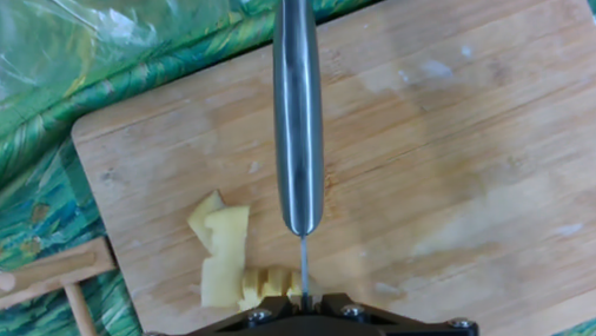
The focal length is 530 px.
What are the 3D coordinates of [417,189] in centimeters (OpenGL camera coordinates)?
(7.2, -1.3, -32.0)

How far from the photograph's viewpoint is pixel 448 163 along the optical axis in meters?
0.32

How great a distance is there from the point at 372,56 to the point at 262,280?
0.15 m

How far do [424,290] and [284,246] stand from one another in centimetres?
8.8

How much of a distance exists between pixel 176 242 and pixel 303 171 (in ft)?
0.57

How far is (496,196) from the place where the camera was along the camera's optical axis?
0.32 meters

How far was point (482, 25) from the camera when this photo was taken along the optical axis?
0.32 metres

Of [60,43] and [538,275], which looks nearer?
[538,275]

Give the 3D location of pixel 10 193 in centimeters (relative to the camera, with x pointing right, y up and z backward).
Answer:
(-17.9, -1.6, -33.6)

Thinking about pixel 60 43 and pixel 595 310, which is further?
pixel 60 43

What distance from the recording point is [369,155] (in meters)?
0.32

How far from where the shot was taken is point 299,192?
0.17 metres

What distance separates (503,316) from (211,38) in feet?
0.79

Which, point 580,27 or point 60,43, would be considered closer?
point 580,27

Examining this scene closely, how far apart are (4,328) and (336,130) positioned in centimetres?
24.2

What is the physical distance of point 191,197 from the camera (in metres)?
0.32

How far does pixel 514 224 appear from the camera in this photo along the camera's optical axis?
1.045 feet

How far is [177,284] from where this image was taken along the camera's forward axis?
32.1 centimetres

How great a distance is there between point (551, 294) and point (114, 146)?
0.28 metres

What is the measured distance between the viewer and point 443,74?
0.32 meters

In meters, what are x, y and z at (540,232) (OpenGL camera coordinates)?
(0.146, -0.039, -0.318)
